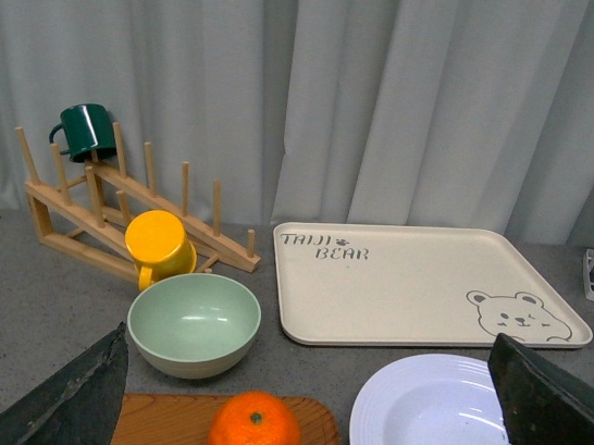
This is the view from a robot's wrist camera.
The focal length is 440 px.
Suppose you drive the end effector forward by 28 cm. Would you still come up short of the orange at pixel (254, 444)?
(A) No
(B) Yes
A
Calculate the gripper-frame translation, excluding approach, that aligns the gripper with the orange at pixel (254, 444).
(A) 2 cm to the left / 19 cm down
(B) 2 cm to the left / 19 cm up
A
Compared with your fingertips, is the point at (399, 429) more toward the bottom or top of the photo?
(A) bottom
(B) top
A
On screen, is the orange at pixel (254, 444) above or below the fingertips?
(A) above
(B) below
B
